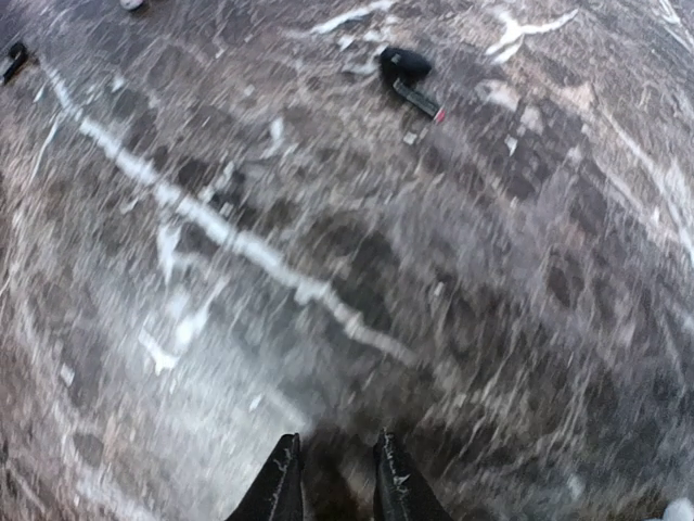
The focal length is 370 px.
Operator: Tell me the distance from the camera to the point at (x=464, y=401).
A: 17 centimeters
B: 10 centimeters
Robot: B
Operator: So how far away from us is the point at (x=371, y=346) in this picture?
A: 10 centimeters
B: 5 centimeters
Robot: A
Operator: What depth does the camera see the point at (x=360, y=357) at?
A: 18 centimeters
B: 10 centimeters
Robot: B
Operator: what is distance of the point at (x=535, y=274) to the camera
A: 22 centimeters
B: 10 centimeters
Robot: B
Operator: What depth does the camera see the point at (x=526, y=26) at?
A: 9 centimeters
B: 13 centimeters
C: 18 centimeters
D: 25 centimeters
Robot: B
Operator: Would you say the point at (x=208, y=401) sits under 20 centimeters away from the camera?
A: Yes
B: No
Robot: A
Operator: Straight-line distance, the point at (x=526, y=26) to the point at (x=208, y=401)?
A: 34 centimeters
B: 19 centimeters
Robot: B
